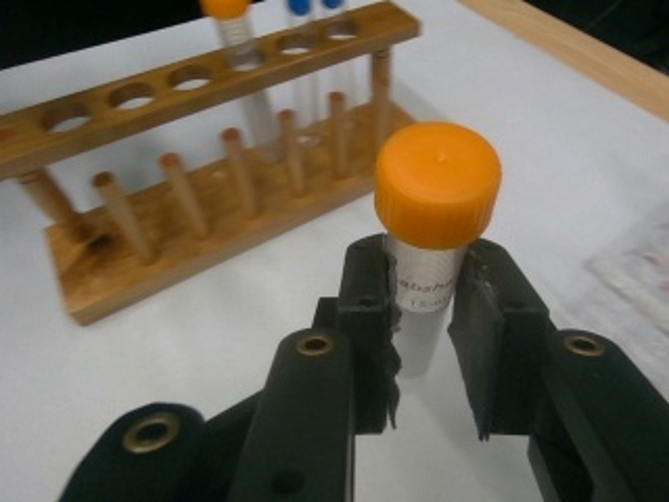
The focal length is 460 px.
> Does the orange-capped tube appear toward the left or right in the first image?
right
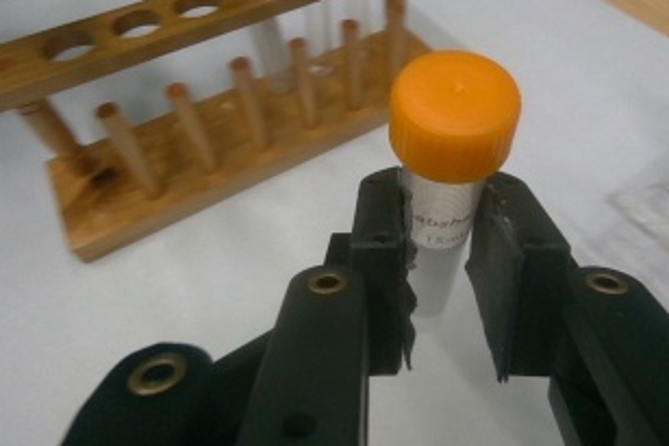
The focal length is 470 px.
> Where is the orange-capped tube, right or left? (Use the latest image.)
right
